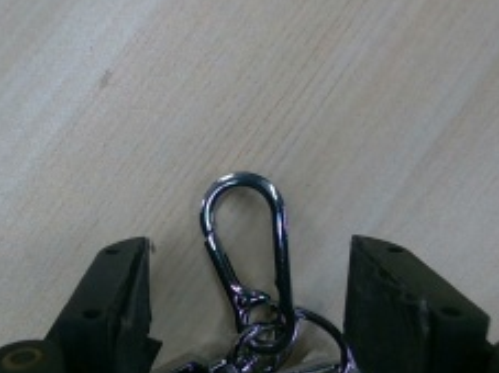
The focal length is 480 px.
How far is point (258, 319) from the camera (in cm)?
12.0
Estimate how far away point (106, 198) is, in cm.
11.9
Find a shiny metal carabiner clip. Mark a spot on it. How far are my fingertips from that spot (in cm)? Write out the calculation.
Where the fingertips would meet: pixel (254, 266), depth ≈ 11.2 cm
Shiny metal carabiner clip: pixel (271, 341), depth ≈ 11.8 cm
Forward = object depth - fingertip depth = 11.8 - 11.2 = 0.6 cm
Right of the fingertips ≈ 0.5 cm
Down from the fingertips ≈ 1.9 cm
Distance = √(forward² + right² + down²) = √(0.6² + 0.5² + 1.9²) = 2.1 cm
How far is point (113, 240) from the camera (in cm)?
11.9
